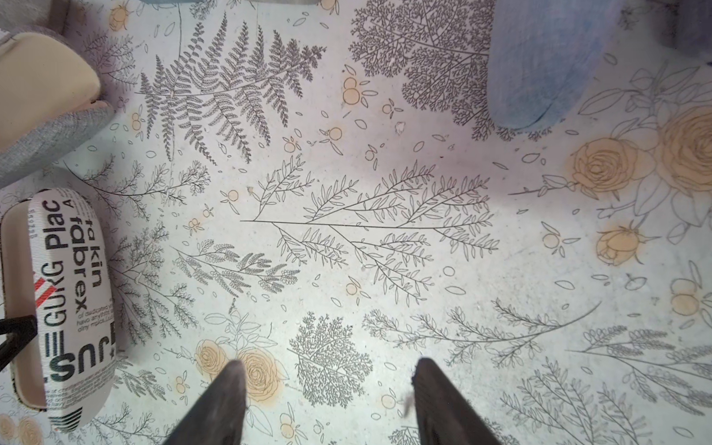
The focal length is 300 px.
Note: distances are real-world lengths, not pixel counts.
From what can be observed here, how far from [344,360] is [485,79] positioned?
0.190 meters

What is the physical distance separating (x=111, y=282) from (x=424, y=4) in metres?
0.292

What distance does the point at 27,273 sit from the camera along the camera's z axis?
0.731 feet

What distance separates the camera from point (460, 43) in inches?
7.30

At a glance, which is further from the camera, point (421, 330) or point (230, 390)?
point (421, 330)

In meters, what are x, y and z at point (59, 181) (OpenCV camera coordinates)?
(-0.238, -0.031, 0.215)

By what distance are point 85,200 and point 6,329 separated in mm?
107

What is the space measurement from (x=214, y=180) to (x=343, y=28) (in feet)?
0.427

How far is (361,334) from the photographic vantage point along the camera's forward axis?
0.205 metres

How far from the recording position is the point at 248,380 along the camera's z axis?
215 millimetres

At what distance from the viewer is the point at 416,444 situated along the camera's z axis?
0.208 m

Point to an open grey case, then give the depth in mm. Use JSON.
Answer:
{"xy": [17, 96], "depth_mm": 208}

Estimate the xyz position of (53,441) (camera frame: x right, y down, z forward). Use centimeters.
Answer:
(-26.3, 17.8, 24.0)

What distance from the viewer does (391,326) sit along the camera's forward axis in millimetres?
203

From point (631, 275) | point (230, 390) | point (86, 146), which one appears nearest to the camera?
point (230, 390)

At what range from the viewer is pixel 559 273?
19.1 cm

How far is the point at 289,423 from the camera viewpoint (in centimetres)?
21.5

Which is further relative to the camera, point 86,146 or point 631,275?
point 86,146
